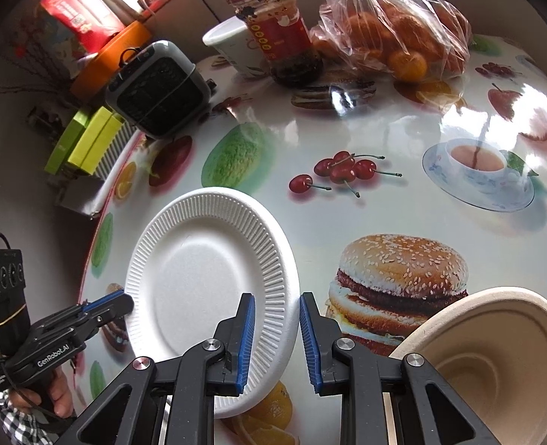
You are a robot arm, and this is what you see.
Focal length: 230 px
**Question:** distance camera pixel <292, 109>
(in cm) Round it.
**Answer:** 22 centimetres.

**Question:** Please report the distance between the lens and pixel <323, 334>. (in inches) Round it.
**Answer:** 3 inches.

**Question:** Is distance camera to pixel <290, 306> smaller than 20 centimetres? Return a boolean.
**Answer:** True

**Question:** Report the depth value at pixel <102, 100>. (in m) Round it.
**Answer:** 0.43 metres.

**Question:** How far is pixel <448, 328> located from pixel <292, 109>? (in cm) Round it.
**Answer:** 23 centimetres.

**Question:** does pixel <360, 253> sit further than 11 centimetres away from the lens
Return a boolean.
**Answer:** True

